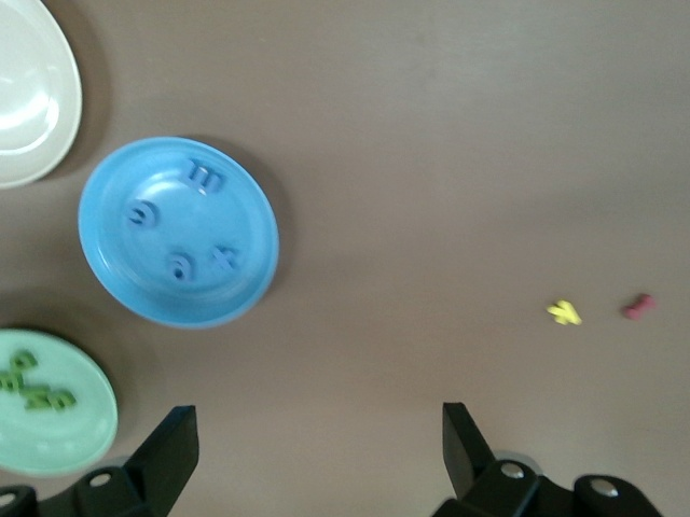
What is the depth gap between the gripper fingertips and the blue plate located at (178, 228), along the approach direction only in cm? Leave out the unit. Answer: 28.2
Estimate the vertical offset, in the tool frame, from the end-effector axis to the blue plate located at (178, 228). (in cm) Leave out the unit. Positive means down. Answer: -6.1
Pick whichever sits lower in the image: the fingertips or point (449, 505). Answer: Point (449, 505).
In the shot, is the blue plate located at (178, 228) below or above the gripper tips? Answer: Above.
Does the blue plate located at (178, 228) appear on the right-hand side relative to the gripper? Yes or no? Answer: No.
